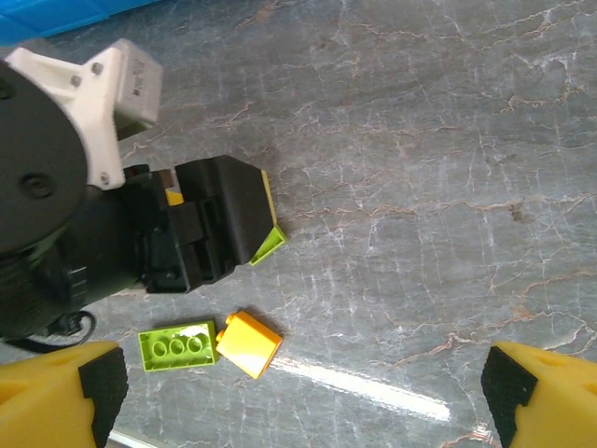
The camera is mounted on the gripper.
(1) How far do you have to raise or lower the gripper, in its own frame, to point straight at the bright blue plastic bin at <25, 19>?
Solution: up by 0.091 m
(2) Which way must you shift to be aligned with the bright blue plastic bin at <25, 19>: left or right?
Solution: left
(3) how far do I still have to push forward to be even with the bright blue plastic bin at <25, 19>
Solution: approximately 0.259 m
